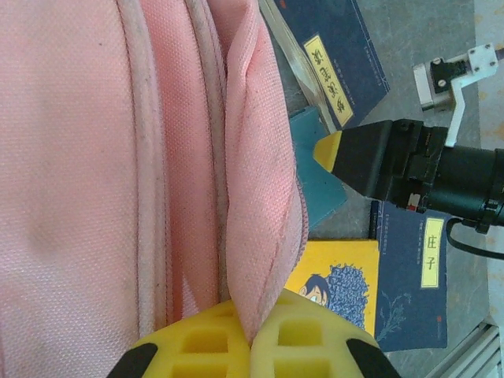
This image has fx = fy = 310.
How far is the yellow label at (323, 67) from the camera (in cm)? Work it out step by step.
Physical size: about 9.1 cm
Opposite edges: (311, 39), (347, 121)
Apparent size = sqrt((347 - 311)^2 + (121 - 39)^2) = 90 px
Depth = focal length * physical size / apparent size = 310 * 9.1 / 90 = 31.3 cm
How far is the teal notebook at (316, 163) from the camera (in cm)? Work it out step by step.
Physical size: about 11.0 cm
Opposite edges: (304, 107), (328, 215)
Apparent size = sqrt((328 - 304)^2 + (215 - 107)^2) = 111 px
Depth = focal length * physical size / apparent size = 310 * 11.0 / 111 = 30.7 cm
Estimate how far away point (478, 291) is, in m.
0.567
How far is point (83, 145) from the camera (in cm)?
9.5
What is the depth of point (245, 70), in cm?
9.1
